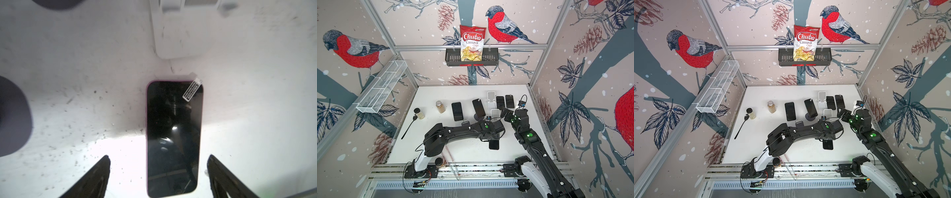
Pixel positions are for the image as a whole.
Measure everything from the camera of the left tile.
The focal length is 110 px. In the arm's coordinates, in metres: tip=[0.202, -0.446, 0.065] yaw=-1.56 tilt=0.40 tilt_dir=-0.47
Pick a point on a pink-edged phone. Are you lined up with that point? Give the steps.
Pink-edged phone: at (173, 137)
Going straight down, the gripper lands at: (150, 137)
Gap right in the picture ~ 0.029 m
Gap up in the picture ~ -0.002 m
Picture right, in the arm's axes = (cos(yaw), sin(yaw)) = (cos(-1.56), sin(-1.56)) = (0.011, -1.000)
Picture up, in the arm's axes = (-sin(yaw), cos(yaw)) = (1.000, 0.011)
Move = gap right * picture right + gap up * picture up = 0.029 * (0.011, -1.000) + (-0.002) * (1.000, 0.011) = (-0.002, -0.029) m
Goal = tip + move = (0.202, -0.446) + (-0.002, -0.029) = (0.200, -0.475) m
Distance to move = sqrt((-0.002)**2 + (-0.029)**2) = 0.029 m
Lined up (within 0.02 m)? 0.029 >= 0.02, so no
